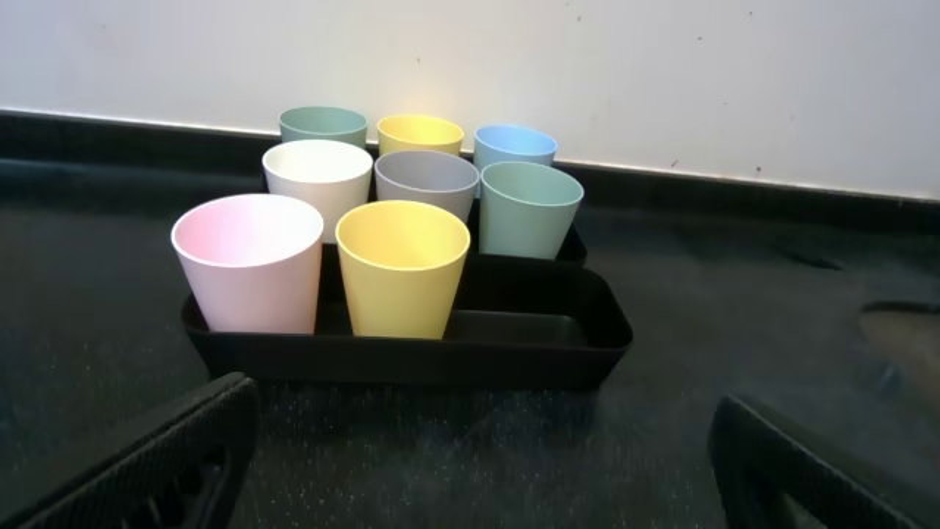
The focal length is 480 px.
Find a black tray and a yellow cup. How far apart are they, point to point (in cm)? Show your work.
Black tray: pixel (539, 332), depth ~ 35.8 cm
Yellow cup: pixel (403, 240), depth ~ 32.0 cm
Difference across the image ~ 11.9 cm
Depth difference = 35.8 - 32.0 = 3.8 cm
Distance = sqrt(difference across the image**2 + depth difference**2) = sqrt(11.9**2 + 3.8**2) = 12.5 cm
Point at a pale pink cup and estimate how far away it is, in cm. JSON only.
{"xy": [246, 237], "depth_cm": 29.0}
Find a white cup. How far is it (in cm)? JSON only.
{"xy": [317, 169], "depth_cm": 38.0}
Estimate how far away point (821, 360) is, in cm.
38.5
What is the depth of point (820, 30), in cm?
48.4
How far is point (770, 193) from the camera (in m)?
0.572
